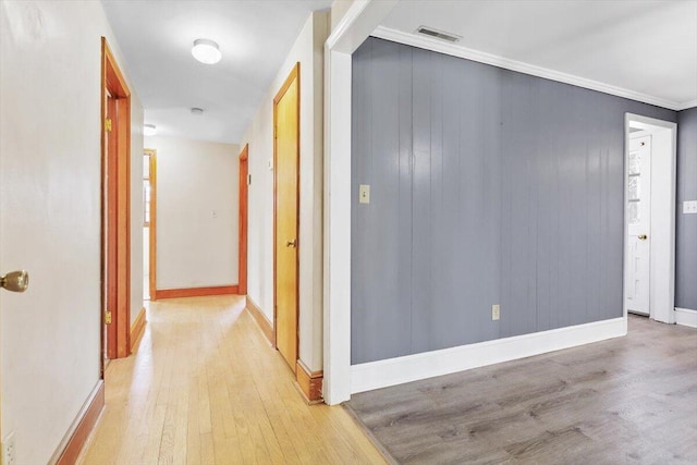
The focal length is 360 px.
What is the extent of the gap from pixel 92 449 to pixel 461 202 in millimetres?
2550

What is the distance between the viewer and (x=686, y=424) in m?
1.92

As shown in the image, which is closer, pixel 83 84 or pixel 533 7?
pixel 83 84

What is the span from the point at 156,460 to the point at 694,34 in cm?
412

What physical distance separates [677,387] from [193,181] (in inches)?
221

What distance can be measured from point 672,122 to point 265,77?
14.1ft

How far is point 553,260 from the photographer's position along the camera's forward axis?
10.1ft

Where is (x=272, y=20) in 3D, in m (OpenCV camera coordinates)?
(-0.47, -1.31, 2.22)

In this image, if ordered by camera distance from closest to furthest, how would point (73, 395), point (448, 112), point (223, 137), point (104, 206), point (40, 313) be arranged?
point (40, 313), point (73, 395), point (104, 206), point (448, 112), point (223, 137)

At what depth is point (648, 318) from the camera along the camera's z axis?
13.7 feet

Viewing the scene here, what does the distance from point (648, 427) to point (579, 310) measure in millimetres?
1468

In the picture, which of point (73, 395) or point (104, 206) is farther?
point (104, 206)

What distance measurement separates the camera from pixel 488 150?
275 cm

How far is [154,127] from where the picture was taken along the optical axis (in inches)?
181

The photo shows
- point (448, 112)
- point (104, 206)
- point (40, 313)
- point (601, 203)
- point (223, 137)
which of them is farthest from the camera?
point (223, 137)

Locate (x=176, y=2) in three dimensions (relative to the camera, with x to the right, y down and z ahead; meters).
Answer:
(-0.97, -1.30, 2.04)

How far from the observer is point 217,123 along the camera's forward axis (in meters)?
4.45

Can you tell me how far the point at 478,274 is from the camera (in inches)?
106

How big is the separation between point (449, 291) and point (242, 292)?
3.77 meters

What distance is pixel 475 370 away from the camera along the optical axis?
2617mm

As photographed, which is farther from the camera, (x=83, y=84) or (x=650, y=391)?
(x=650, y=391)

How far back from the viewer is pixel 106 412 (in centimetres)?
201

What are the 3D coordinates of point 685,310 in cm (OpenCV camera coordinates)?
(364, 85, 389)
